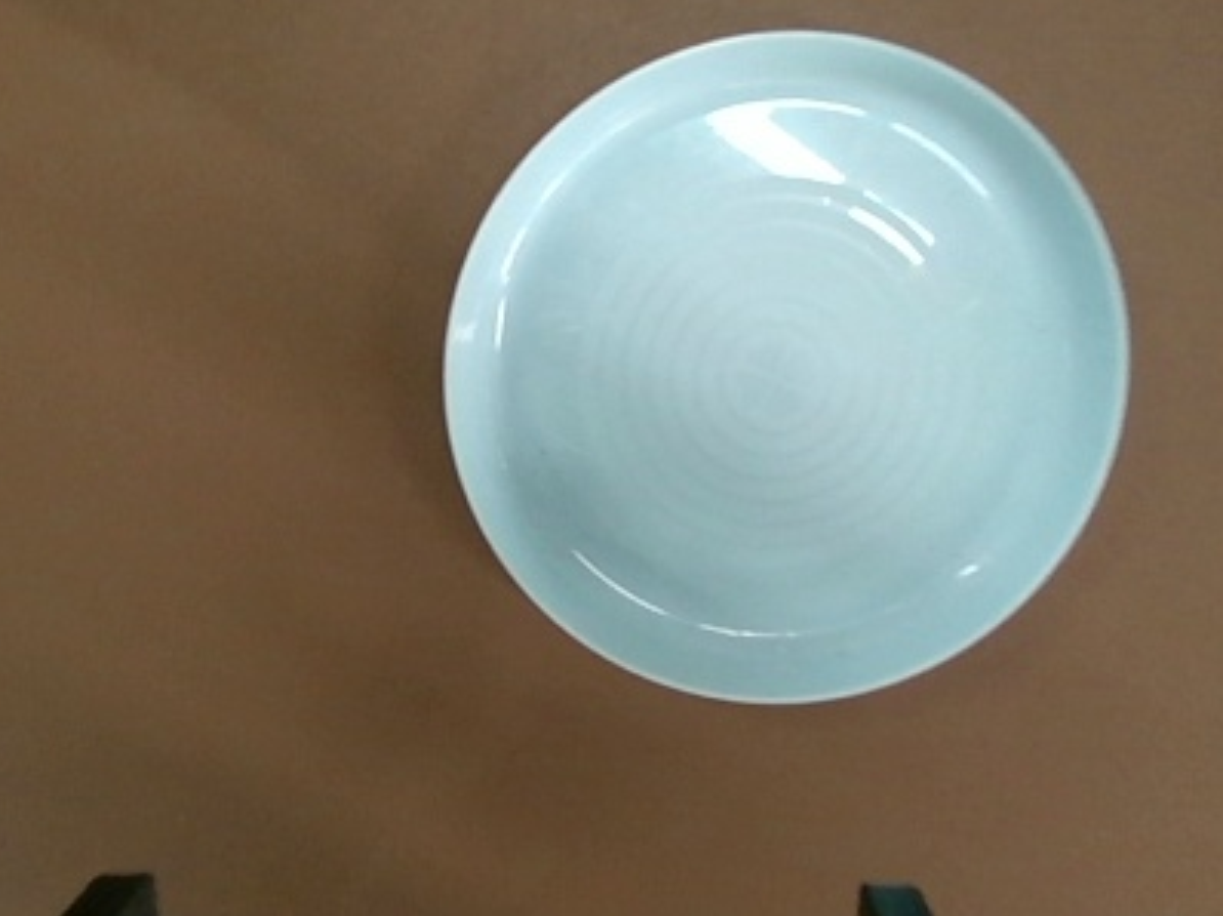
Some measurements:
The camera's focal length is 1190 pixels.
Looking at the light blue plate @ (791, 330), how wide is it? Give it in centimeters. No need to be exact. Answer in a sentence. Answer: The light blue plate @ (791, 330) is roughly 18 centimeters across.
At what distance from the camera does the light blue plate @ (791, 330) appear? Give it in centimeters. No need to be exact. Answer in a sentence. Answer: Relative to the camera, the light blue plate @ (791, 330) sits at a depth of 33 centimeters.
